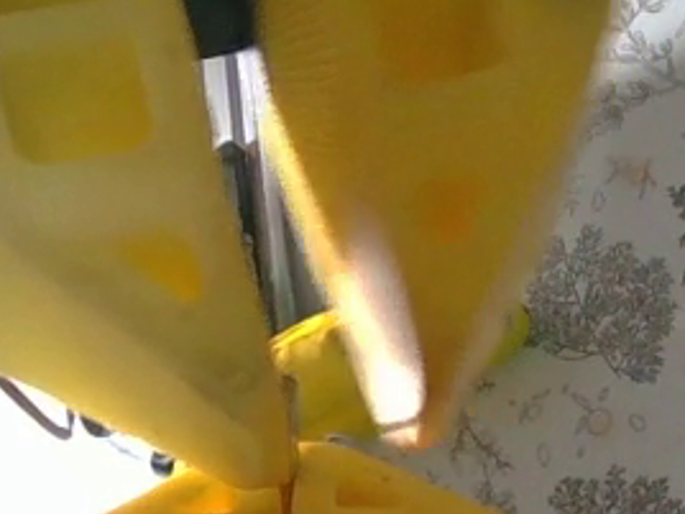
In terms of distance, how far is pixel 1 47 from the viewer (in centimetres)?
7.3

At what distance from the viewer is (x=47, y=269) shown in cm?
7.2

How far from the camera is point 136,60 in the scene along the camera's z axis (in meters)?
0.074

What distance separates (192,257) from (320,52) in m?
0.021

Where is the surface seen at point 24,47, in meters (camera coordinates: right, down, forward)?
(-0.024, -0.016, 0.073)

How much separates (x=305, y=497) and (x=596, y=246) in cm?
31.8

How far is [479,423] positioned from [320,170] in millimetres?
302

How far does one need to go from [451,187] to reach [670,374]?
0.937 ft

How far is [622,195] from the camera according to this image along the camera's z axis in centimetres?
38.6

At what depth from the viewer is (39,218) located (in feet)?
0.232

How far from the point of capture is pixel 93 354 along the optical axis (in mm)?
77

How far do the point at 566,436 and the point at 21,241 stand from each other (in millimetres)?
307

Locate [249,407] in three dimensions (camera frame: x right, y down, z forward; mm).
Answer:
(-7, 11, 73)

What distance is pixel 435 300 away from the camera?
0.075m

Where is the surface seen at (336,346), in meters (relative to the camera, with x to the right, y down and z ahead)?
(-0.003, 0.031, 0.362)

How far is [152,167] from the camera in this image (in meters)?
0.072

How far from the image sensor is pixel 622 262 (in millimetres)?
373

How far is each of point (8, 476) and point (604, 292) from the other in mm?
373
